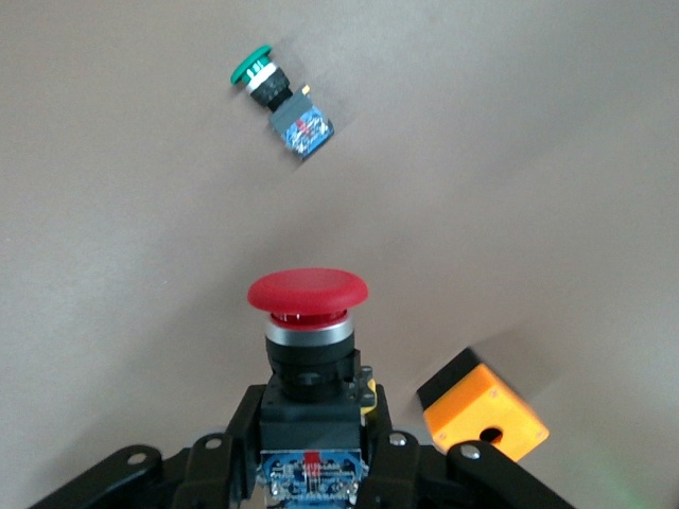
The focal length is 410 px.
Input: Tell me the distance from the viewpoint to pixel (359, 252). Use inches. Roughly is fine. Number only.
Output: 14
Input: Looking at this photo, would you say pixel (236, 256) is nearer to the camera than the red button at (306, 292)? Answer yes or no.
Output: No
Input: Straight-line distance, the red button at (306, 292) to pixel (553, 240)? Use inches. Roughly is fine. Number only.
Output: 12
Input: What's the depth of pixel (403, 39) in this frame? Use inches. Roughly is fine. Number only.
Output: 12
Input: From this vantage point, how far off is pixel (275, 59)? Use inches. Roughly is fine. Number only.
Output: 12
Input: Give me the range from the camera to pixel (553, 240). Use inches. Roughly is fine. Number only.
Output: 14
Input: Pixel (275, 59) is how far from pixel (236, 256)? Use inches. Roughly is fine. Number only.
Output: 6
